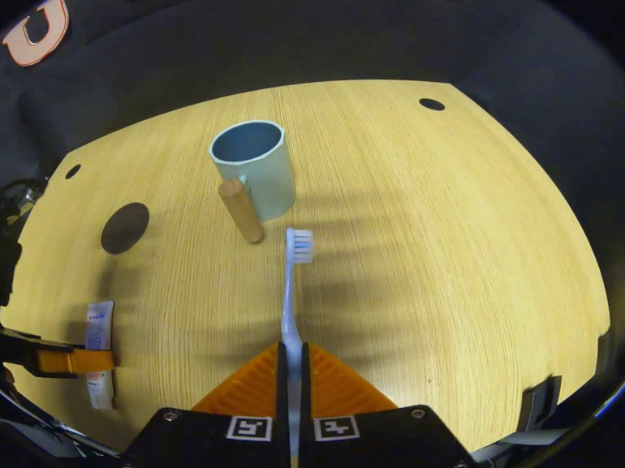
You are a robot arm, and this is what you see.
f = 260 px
Ignore everything else; how wide is the grey-blue cup? Tell me briefly.
The width of the grey-blue cup is 68 mm.
Of the dark round coaster at (127, 225) and the toothbrush, which one is farther from the camera? Answer in a sentence.
Ranking the toothbrush and the dark round coaster at (127, 225) by depth, the farther comes out as the dark round coaster.
